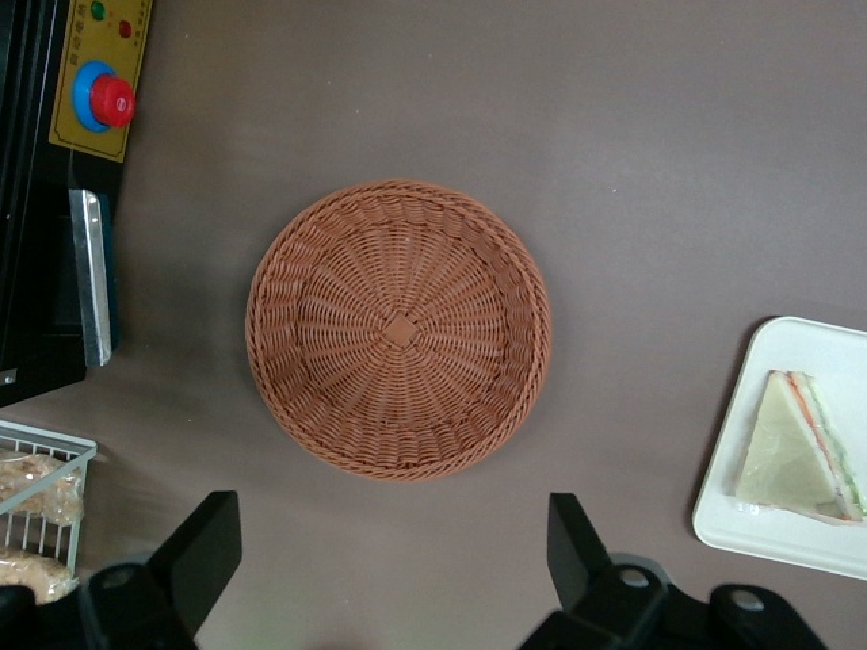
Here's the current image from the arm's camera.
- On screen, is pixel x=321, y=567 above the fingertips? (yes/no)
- no
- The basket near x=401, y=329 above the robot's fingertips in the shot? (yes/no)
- yes
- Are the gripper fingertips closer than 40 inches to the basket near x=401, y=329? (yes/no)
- yes
